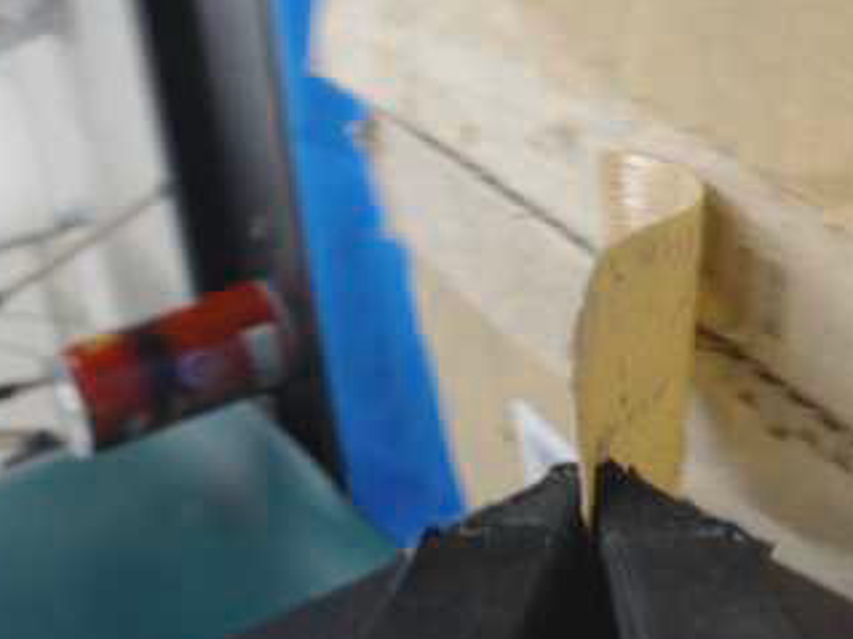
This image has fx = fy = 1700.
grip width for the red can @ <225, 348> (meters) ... 0.050
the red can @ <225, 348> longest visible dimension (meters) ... 0.111
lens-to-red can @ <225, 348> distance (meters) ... 0.812
